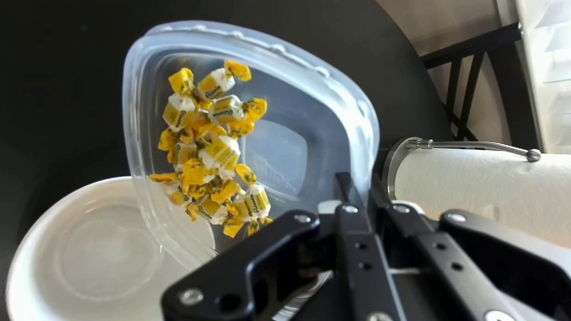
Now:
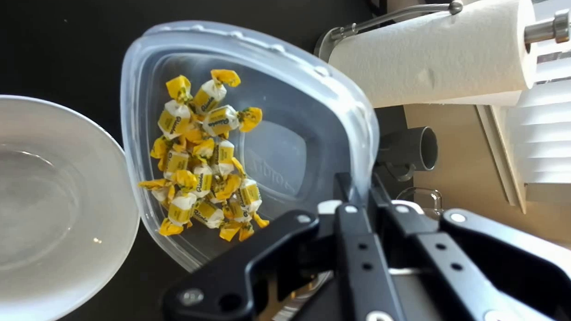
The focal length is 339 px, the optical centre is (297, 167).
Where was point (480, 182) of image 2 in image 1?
hidden
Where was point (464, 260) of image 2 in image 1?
on the gripper
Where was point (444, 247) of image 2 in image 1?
on the gripper
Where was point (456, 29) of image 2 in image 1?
[530, 178]
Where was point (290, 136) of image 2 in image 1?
moved
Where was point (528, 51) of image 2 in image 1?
out of view
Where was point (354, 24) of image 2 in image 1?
[430, 141]
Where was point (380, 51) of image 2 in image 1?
[450, 174]
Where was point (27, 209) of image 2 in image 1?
[124, 251]
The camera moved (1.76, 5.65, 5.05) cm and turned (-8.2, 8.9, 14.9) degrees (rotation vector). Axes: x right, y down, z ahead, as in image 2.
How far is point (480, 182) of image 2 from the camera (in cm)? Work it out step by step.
Match in image 1: hidden, so can't triangulate
Estimated depth ~ 120.1 cm
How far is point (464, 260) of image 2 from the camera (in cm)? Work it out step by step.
Match in image 1: it moves with the camera, so can't triangulate
Estimated depth ~ 9.2 cm
